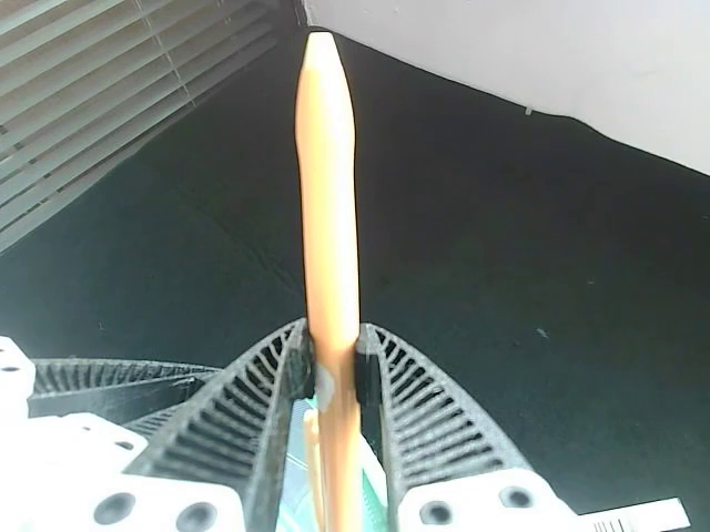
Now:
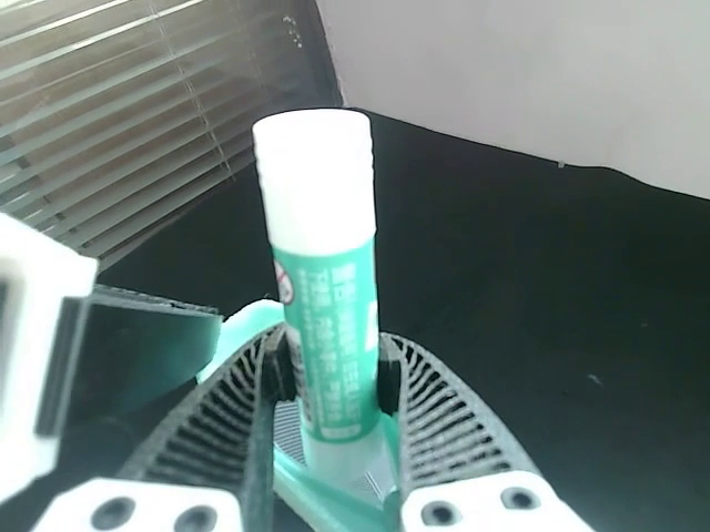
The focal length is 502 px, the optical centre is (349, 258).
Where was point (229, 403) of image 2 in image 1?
on the gripper
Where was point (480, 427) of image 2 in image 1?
on the gripper
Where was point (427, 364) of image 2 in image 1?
on the gripper
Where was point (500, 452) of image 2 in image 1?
on the gripper
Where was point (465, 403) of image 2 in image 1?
on the gripper
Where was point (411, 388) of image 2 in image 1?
on the gripper
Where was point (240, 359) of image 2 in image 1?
on the gripper
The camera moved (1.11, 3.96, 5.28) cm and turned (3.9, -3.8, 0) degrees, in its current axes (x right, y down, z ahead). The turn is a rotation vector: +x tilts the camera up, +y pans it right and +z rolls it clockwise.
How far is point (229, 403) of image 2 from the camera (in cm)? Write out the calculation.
Match in image 1: it moves with the camera, so can't triangulate
Depth ≈ 9.8 cm
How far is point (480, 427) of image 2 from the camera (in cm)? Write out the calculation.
Match in image 1: it moves with the camera, so can't triangulate
Depth ≈ 9.4 cm
